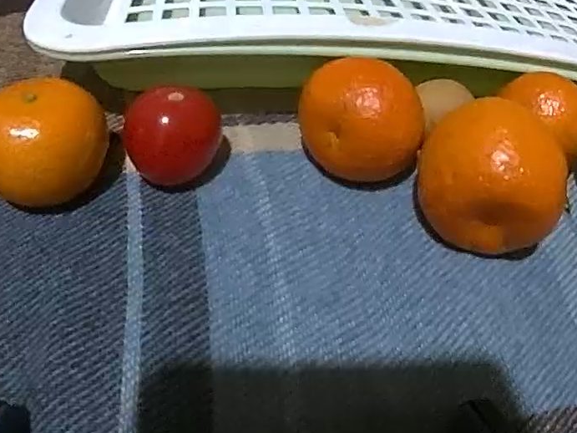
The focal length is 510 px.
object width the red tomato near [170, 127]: 2.8 cm.
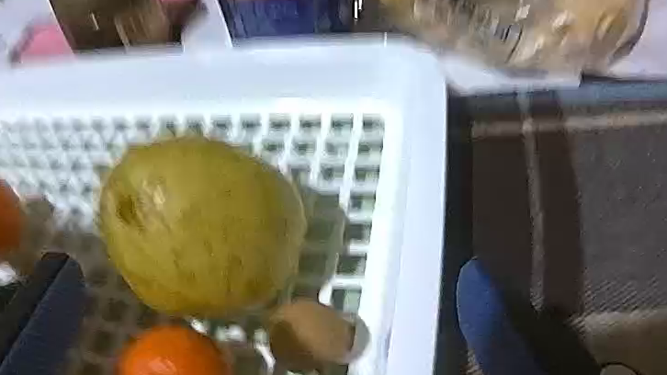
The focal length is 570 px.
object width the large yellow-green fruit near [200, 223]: 6.8 cm.
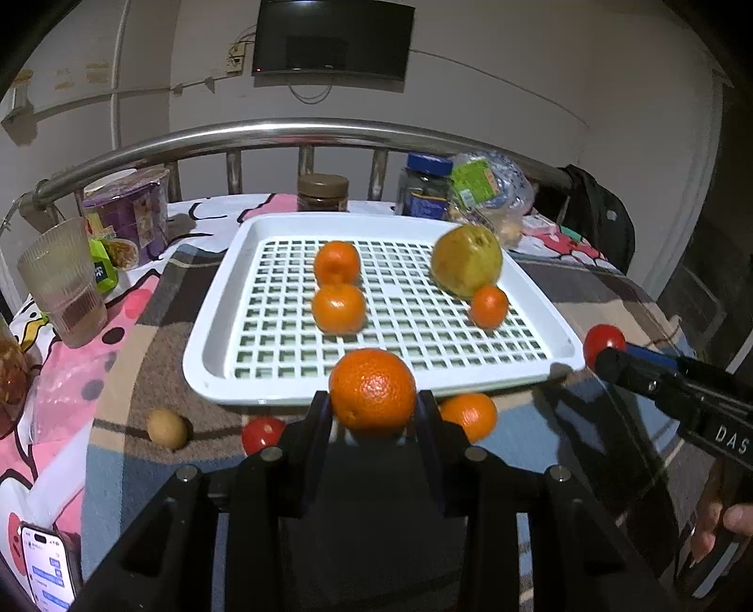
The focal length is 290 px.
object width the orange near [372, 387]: 3.5 cm.
